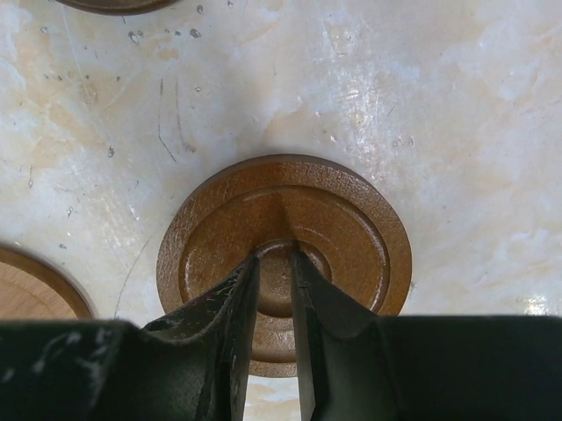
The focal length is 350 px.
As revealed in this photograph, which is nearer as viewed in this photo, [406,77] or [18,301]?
[406,77]

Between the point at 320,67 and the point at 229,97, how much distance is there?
0.04 m

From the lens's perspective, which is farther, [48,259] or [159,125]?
[48,259]

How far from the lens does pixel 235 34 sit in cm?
11.8

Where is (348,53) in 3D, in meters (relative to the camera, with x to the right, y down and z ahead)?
(0.024, -0.058, 0.123)

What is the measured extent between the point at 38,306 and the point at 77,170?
0.07 meters

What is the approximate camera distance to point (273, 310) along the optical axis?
161 mm

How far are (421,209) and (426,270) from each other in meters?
0.03

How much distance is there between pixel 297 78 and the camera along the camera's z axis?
12.5 centimetres

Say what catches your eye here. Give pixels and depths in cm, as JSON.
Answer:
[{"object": "dark brown coaster", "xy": [342, 220], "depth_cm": 14.4}]

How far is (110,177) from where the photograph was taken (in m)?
0.14

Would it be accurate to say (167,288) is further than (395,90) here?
Yes

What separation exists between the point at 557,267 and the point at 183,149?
0.18 meters

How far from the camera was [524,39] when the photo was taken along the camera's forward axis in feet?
0.41

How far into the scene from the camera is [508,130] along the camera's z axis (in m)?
0.14

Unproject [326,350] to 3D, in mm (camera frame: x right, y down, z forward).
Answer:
(8, 25, 62)

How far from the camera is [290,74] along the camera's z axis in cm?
12.5

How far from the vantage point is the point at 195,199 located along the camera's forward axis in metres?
0.14
